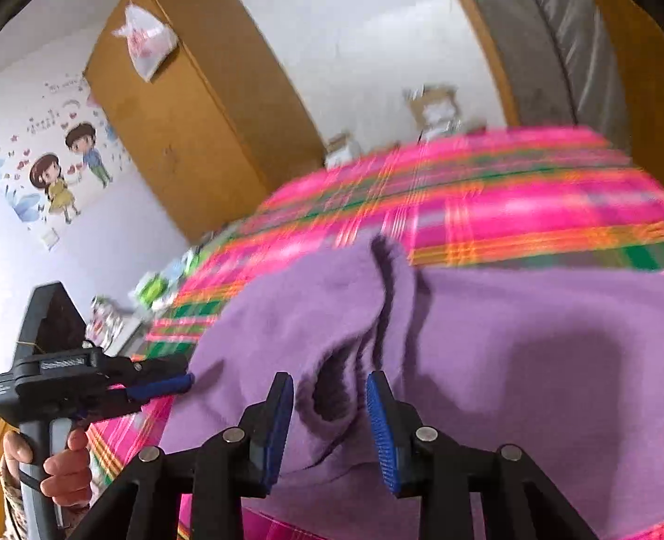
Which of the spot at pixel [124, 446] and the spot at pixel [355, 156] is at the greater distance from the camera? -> The spot at pixel [355, 156].
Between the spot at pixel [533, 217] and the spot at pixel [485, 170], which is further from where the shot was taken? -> The spot at pixel [485, 170].
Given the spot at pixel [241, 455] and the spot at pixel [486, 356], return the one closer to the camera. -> The spot at pixel [241, 455].
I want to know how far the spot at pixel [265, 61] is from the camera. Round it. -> 115 centimeters.
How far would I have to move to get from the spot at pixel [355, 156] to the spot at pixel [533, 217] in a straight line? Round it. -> 128 centimeters.
